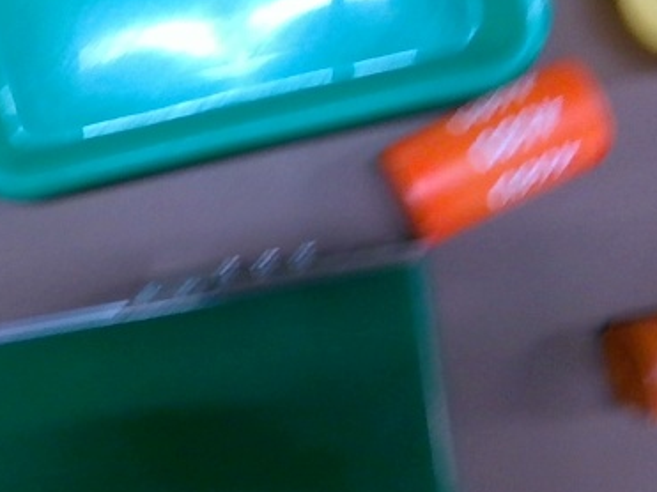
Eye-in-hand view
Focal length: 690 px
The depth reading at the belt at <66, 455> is two hundred forty-five millimetres.
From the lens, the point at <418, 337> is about two hundred fifty-nine millimetres away.
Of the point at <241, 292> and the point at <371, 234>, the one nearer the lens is the point at <241, 292>.
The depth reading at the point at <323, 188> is three hundred fifteen millimetres.
